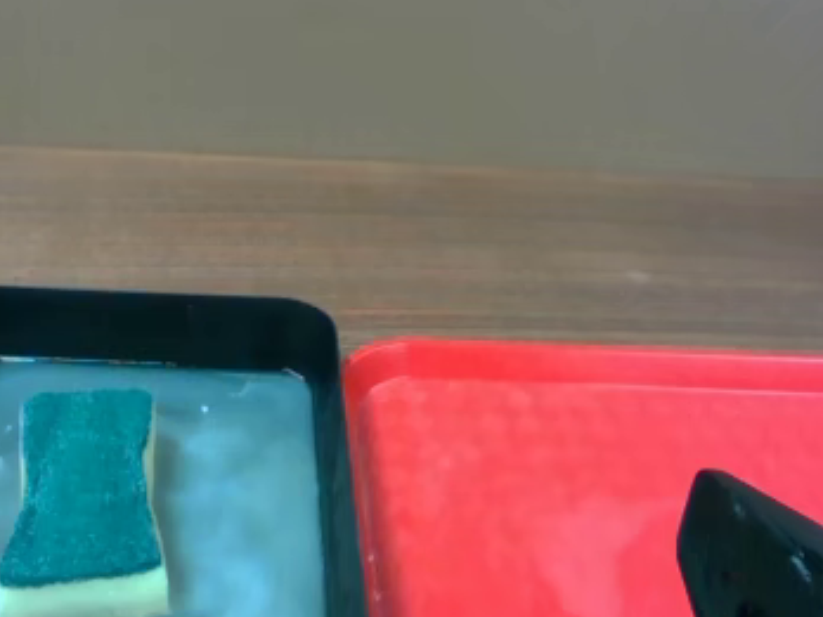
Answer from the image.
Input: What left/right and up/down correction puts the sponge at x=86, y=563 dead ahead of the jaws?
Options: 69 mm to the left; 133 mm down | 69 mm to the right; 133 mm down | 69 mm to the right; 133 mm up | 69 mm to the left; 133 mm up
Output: 69 mm to the left; 133 mm down
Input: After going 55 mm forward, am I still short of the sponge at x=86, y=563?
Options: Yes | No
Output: Yes
